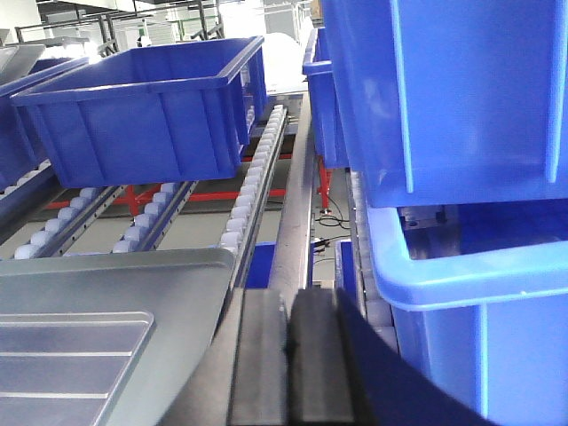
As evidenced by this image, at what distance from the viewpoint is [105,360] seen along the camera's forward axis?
1.245 feet

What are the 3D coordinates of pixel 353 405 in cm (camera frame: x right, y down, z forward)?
(1.2, 3.4, 7.3)

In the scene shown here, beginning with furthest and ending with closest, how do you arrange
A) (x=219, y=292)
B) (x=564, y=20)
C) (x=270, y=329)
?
(x=219, y=292) > (x=564, y=20) > (x=270, y=329)

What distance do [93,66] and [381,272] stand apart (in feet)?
2.866

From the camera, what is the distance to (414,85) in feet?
0.760

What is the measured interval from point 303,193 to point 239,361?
0.519 metres

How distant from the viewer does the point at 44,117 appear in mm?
715

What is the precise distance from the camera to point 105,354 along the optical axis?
1.265ft

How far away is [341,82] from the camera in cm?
26.3

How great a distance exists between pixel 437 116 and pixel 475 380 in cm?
14.0

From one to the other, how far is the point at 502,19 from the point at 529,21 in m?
0.012

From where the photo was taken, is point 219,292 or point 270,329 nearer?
point 270,329

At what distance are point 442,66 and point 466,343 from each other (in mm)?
140

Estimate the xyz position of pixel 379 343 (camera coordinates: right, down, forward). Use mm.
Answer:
(19, 28, 86)

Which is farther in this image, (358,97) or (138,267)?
(138,267)

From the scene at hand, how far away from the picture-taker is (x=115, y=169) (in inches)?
28.57

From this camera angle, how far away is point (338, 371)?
3.18 inches

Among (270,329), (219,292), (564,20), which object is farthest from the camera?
(219,292)

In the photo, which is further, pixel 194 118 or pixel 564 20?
pixel 194 118

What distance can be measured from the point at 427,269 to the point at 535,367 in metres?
0.088

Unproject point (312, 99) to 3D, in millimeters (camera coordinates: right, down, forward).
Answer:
(44, -147, 651)

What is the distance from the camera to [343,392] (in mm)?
76

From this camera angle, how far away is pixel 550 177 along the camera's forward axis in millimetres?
229
